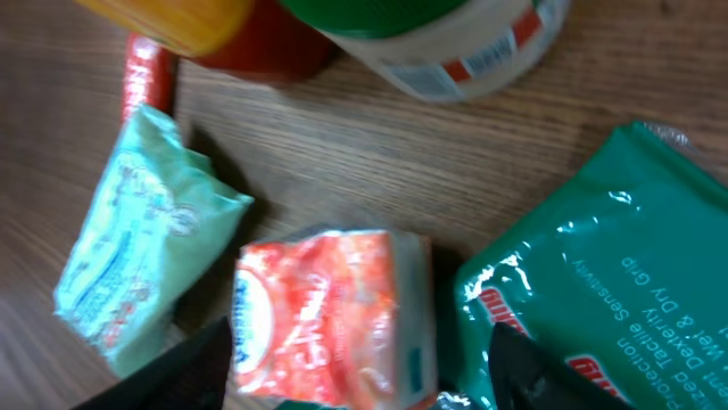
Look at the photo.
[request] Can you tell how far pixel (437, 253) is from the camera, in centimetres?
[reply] Around 13.4 centimetres.
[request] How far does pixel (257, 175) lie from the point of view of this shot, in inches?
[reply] Around 6.9 inches.
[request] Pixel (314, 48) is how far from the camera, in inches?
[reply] Around 5.5 inches.
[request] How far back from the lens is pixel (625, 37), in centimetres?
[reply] Around 10.8 centimetres.
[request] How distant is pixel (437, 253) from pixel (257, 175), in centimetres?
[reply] Around 9.2 centimetres.
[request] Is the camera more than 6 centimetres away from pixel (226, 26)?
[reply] Yes.
